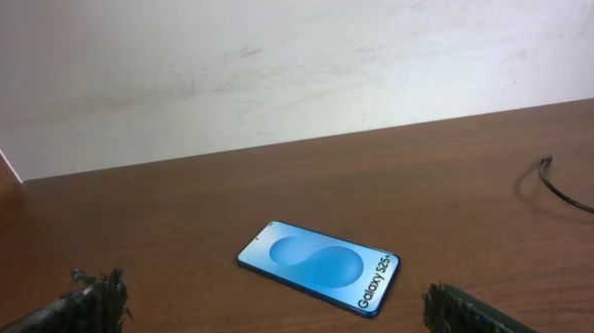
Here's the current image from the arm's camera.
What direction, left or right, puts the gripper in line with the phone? For alignment with the phone, the direction of travel is right.
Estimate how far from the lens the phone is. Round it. Along the camera's viewing axis, the phone is 32 centimetres out.
